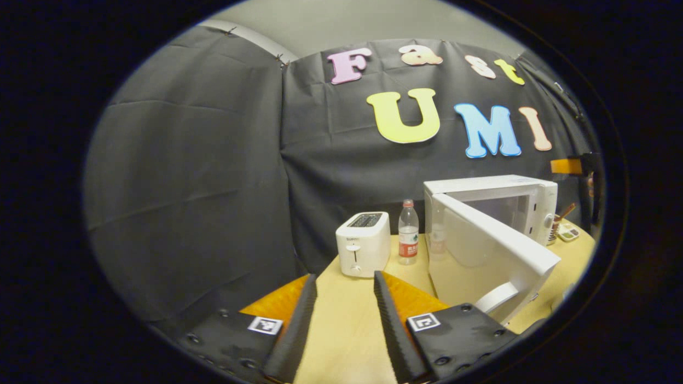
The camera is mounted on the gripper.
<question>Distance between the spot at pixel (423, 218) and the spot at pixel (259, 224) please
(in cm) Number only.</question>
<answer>72.2</answer>
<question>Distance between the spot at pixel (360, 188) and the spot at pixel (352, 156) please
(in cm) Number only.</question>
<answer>17.5</answer>
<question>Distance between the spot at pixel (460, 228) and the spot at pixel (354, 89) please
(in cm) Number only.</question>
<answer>90.0</answer>
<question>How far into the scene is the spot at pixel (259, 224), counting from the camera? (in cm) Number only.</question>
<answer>67.5</answer>
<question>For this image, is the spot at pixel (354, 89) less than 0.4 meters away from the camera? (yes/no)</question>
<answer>no</answer>
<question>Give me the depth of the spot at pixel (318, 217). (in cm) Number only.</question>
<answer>88.7</answer>
